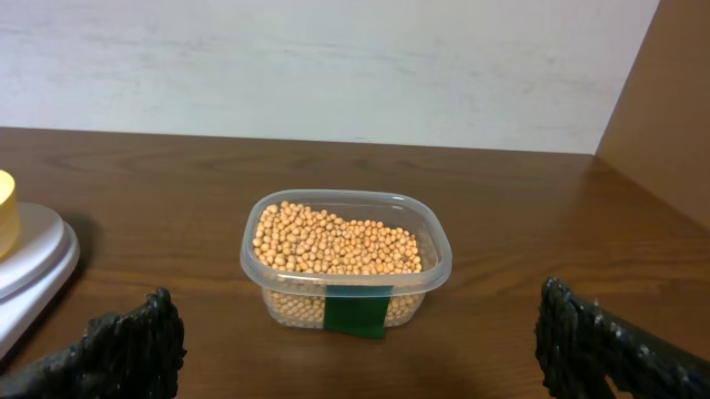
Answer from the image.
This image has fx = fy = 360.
Horizontally speaking, is the scale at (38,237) right of the tool tip? Yes or no?
Answer:
No
How far ahead, along the approach direction, is the scale from the gripper fingers, in inches?
Answer:
Approx. 7.1 in.
How far are the gripper fingertips from the green label, in inches?
Answer:
It's 7.1 in.
